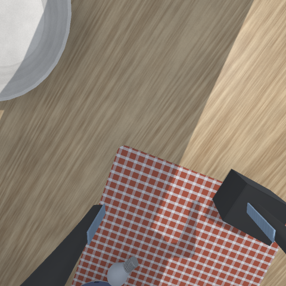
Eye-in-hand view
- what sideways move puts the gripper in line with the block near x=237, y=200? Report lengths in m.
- 0.056 m right.
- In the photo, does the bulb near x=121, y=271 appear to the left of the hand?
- Yes.
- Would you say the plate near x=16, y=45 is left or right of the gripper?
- Left.
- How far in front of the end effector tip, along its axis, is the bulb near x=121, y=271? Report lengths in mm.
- 81 mm.
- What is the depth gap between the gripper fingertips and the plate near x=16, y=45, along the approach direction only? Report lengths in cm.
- 10.3 cm.
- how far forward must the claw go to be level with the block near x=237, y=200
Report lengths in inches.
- 1.9 in.
